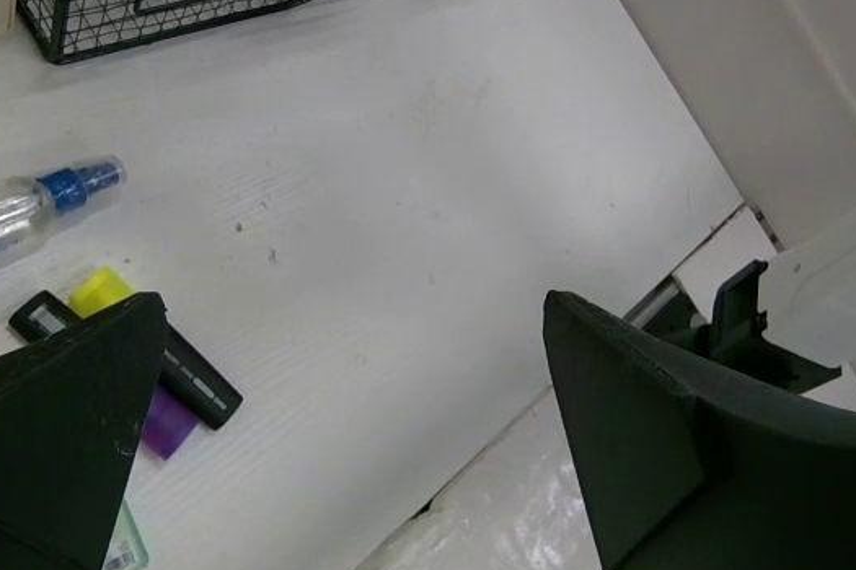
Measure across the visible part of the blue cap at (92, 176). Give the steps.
Physical span ≈ 4.0 cm
Opposite edges: (52, 196), (119, 163)
Apparent span = √((119 − 52)² + (196 − 163)²) = 75 px
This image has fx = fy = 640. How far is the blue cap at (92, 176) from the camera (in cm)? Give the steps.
Distance = focal length × physical span / apparent span = 640 × 4.0 / 75 = 34.1 cm
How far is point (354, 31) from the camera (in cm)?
50.4
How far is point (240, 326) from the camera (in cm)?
37.4
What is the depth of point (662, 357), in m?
0.098
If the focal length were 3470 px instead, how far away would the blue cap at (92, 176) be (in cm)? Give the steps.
Distance = focal length × physical span / apparent span = 3470 × 4.0 / 75 = 185.1 cm
